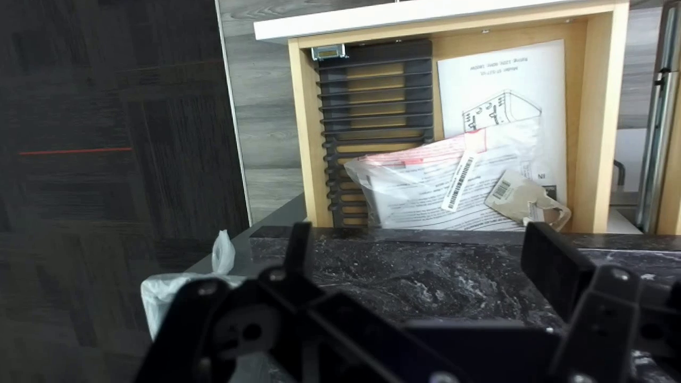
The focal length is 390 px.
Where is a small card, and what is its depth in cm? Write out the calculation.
Pixel: (518, 198)
Opposite edges: (495, 185), (564, 224)
Apparent size = √((564 − 495)² + (224 − 185)²) = 79 px
Real size ≈ 9.9 cm
Depth = focal length × real size / apparent size = 390 × 9.9 / 79 = 48.9 cm
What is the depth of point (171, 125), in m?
1.52
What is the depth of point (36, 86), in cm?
165.7
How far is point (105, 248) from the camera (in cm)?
179.7
